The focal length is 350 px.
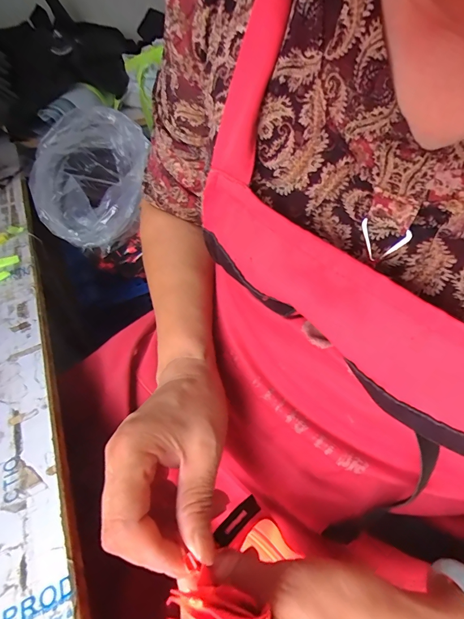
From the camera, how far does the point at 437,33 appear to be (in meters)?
0.150

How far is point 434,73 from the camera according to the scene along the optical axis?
0.158 metres

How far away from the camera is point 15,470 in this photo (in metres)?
0.328

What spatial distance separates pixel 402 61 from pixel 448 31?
0.062 feet

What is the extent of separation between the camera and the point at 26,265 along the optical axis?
22.10 inches

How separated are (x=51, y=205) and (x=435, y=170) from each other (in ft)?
2.220

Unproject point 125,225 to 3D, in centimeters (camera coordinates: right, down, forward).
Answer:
(-19.7, -15.5, 65.3)

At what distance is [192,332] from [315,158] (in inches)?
6.15

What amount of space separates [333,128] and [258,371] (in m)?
0.167

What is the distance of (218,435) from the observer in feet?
0.747

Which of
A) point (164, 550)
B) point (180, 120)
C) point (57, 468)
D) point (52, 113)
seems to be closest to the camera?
point (164, 550)

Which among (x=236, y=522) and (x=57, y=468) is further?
(x=57, y=468)

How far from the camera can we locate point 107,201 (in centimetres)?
65.3

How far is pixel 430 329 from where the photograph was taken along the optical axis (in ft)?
0.495

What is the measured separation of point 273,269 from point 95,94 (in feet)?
4.261

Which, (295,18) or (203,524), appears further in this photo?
(203,524)

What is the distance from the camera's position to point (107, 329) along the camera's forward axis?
790 millimetres

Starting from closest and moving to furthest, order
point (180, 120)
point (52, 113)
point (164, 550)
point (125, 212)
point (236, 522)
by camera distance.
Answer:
point (164, 550)
point (236, 522)
point (180, 120)
point (125, 212)
point (52, 113)

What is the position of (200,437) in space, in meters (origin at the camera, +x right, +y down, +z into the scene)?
(-0.019, 0.080, 0.219)

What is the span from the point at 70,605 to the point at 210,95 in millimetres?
360

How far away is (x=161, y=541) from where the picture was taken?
189 millimetres

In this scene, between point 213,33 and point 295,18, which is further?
point 213,33

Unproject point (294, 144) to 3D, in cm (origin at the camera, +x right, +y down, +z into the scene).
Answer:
(3.4, -9.0, 19.2)
